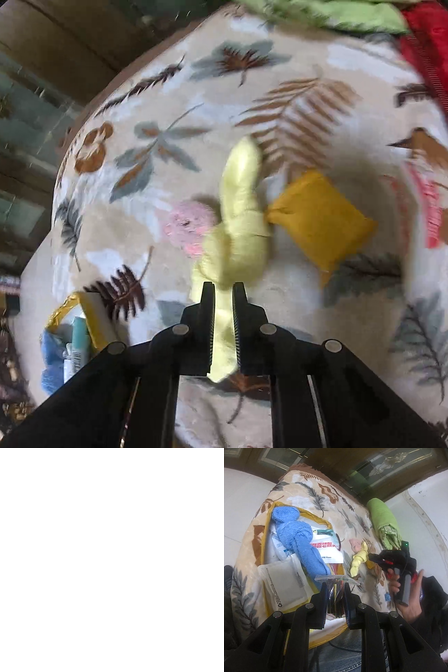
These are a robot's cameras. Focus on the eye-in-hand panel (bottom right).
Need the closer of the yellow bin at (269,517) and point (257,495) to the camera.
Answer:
It looks like the yellow bin at (269,517) is nearer.
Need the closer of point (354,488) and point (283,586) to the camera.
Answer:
It looks like point (283,586) is nearer.
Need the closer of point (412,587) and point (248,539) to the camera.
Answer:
It looks like point (248,539) is nearer.
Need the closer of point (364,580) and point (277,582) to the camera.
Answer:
It looks like point (277,582) is nearer.
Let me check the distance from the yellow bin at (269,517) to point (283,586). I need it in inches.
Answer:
About 5.0 in apart.
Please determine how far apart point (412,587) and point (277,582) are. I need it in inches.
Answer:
Just about 13.0 in.
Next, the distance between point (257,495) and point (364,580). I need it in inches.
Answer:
Approximately 40.1 in.
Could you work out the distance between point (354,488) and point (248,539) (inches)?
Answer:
Approximately 46.3 in.
